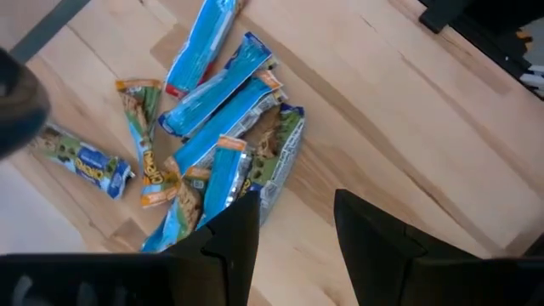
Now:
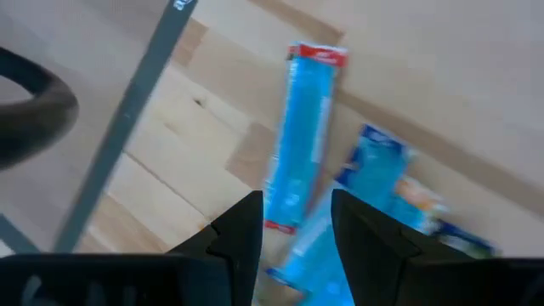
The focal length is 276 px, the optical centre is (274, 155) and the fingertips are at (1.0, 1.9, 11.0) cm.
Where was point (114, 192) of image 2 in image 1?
[45, 54]
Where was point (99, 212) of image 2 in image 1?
[29, 67]
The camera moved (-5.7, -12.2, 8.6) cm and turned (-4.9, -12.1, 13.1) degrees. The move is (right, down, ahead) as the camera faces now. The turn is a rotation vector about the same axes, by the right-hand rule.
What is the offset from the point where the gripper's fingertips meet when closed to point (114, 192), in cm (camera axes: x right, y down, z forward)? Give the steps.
Same point in image 1: (45, 54)
Lens distortion: small
Corrected for the turn = (45, 54) rotated by (4.9, 12.1, -13.1) degrees = (109, 86)
Disparity in y = 86 - 192 = -106 px
Pixels from centre = 86 - 155 = -69 px
Depth = (focal length * move down - pixels from centre * move ahead) / disparity = (276 * (-12.2) - (-69) * 8.6) / (-106) = (-3367.2 - (-593.4)) / (-106) = -2773.8 / (-106) = 26.2 cm
Right of the camera = (x - centre x) * depth / focal length = (114 - 274) * 26.2 / 276 = -15.2 cm
Down from the camera = (y - centre y) * depth / focal length = (192 - 155) * 26.2 / 276 = 3.5 cm
Offset = (right, down, depth) - fingertips = (-15.2, 3.5, 26.2) - (1.0, 1.9, 11.0) = (-16.2, 1.6, 15.2) cm
Between the fingers? no
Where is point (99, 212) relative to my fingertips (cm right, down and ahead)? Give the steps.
Same point in image 1: (29, 67)
Lens distortion: small
Corrected for the turn = (29, 67) rotated by (4.9, 12.1, -13.1) degrees = (100, 101)
Disparity in y = 101 - 212 = -111 px
Pixels from centre = 101 - 155 = -54 px
Depth = (focal length * move down - pixels from centre * move ahead) / disparity = (276 * (-12.2) - (-54) * 8.6) / (-111) = (-3367.2 - (-464.4)) / (-111) = -2902.8 / (-111) = 26.2 cm
Right of the camera ~ -16.8 cm
Down from the camera ~ 5.4 cm
Offset = (right, down, depth) - fingertips = (-16.8, 5.4, 26.2) - (1.0, 1.9, 11.0) = (-17.8, 3.5, 15.2) cm
Between the fingers? no
